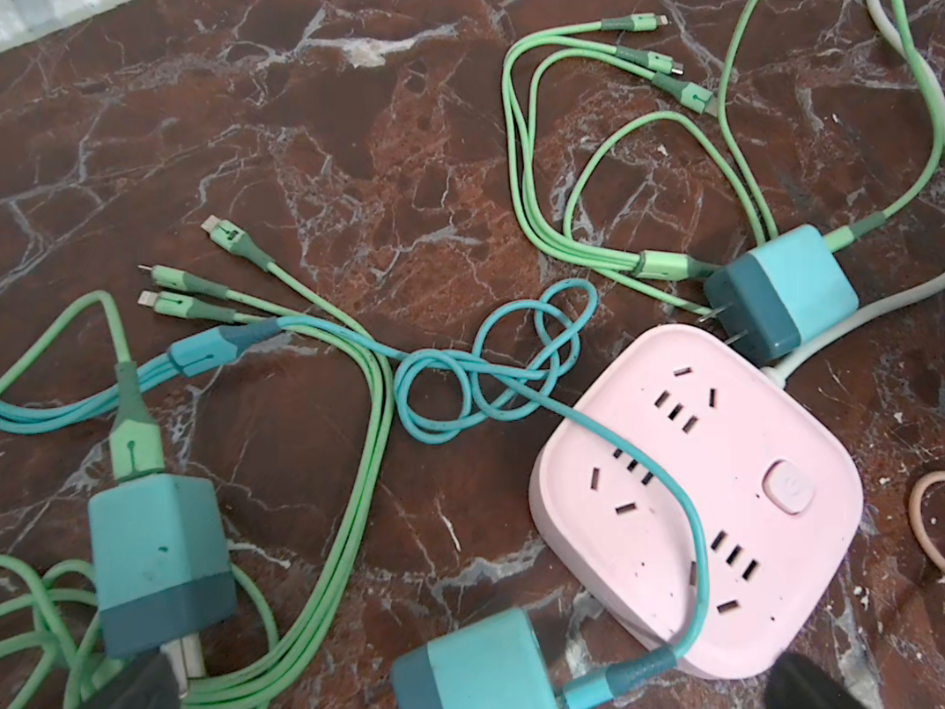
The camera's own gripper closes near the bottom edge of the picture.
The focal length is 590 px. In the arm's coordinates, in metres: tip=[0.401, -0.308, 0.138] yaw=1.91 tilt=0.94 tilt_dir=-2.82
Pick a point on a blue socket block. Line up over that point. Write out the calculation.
Blue socket block: at (472, 688)
Going straight down, the gripper lands at: (456, 685)
Gap right in the image ≈ 0.005 m
Gap up in the image ≈ -0.001 m
Image right, in the arm's axes = (cos(yaw), sin(yaw)) = (cos(1.91), sin(1.91)) = (-0.333, 0.943)
Image up, in the arm's axes = (-sin(yaw), cos(yaw)) = (-0.943, -0.333)
Move = gap right × image right + gap up × image up = 0.005 × (-0.333, 0.943) + (-0.001) × (-0.943, -0.333) = (-0.001, 0.005) m
Target = tip + move = (0.401, -0.308) + (-0.001, 0.005) = (0.400, -0.303) m
Distance to move = √((-0.001)² + 0.005²) = 0.005 m
Lined up before the move (within 0.02 m)? 0.005 < 0.02, so yes
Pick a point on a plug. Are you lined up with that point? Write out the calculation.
Plug: at (778, 295)
Going straight down, the gripper lands at: (456, 685)
Gap right in the image ≈ 0.129 m
Gap up in the image ≈ 0.129 m
Image right, in the arm's axes = (cos(yaw), sin(yaw)) = (cos(1.91), sin(1.91)) = (-0.333, 0.943)
Image up, in the arm's axes = (-sin(yaw), cos(yaw)) = (-0.943, -0.333)
Move = gap right × image right + gap up × image up = 0.129 × (-0.333, 0.943) + 0.129 × (-0.943, -0.333) = (-0.165, 0.079) m
Target = tip + move = (0.401, -0.308) + (-0.165, 0.079) = (0.236, -0.229) m
Distance to move = √((-0.165)² + 0.079²) = 0.183 m
Lined up (within 0.02 m)? 0.183 ≥ 0.02, so no
